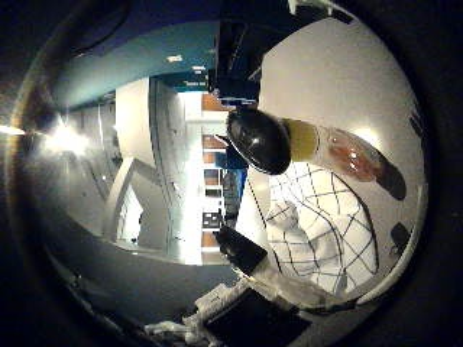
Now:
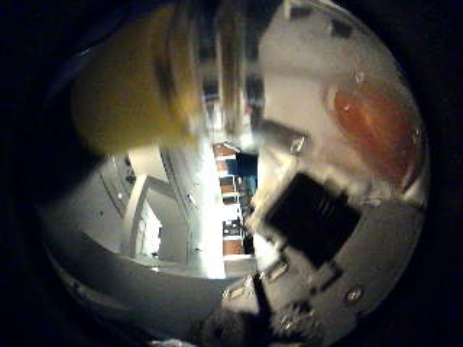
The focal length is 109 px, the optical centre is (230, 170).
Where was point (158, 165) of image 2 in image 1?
[146, 147]
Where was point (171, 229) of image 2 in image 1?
[153, 216]
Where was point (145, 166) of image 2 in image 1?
[133, 148]
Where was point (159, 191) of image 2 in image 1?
[146, 177]
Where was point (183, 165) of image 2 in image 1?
[170, 152]
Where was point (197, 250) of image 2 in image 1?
[176, 239]
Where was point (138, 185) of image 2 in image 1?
[123, 168]
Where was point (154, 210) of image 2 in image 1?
[137, 195]
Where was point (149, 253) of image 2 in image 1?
[129, 239]
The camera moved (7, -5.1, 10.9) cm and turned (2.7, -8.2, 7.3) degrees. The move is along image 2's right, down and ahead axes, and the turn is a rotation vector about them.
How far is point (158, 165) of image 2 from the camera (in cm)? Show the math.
In image 1: (146, 147)
Lens distortion: too large to triangulate
Depth by eye ≈ 289.4 cm
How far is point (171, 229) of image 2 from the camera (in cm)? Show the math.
In image 1: (153, 216)
Lens distortion: too large to triangulate
Depth by eye ≈ 349.8 cm
